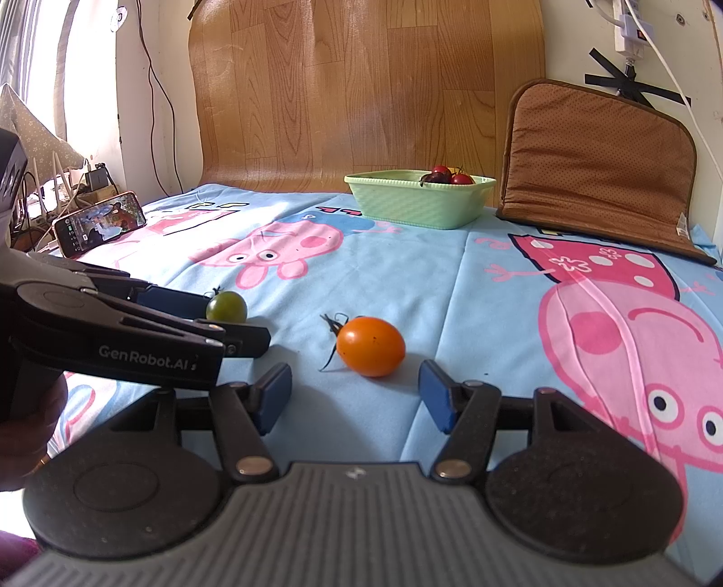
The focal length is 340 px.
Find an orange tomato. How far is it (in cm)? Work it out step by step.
Location: (372, 347)
Edges: (342, 327), (399, 366)
Span in the image = √((399 − 342)² + (366 − 327)²) = 69 px
True span ≈ 3.5 cm
Distance = focal length × true span / span in the image = 340 × 3.5 / 69 = 17.2 cm
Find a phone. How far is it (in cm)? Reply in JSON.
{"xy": [100, 222], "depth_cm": 41.8}
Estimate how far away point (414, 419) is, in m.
0.14
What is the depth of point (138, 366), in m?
0.08
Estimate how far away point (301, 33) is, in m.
0.51
